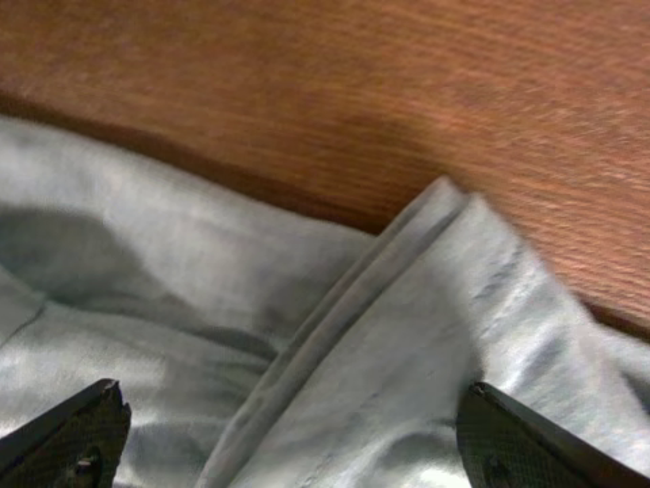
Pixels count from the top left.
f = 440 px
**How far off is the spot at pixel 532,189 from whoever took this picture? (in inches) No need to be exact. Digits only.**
5

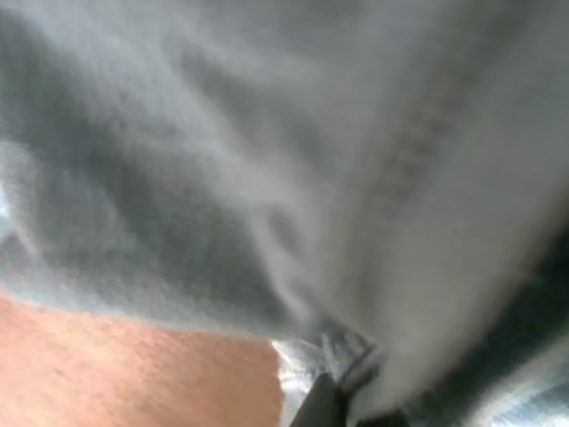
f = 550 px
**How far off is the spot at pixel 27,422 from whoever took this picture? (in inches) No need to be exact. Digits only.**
10

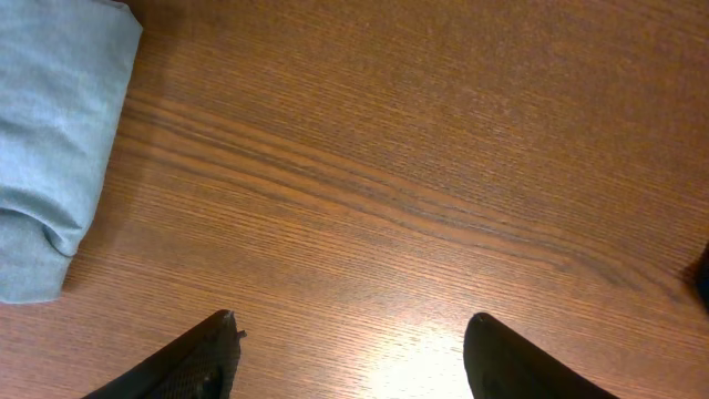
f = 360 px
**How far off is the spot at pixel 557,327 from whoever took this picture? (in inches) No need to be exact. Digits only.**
10

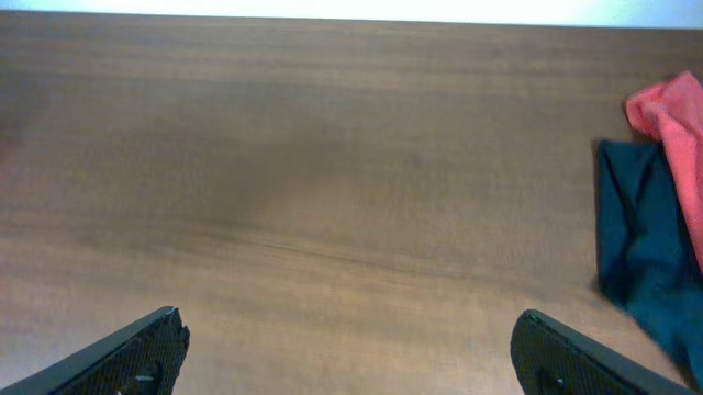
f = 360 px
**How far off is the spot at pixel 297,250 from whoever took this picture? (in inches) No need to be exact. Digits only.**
16

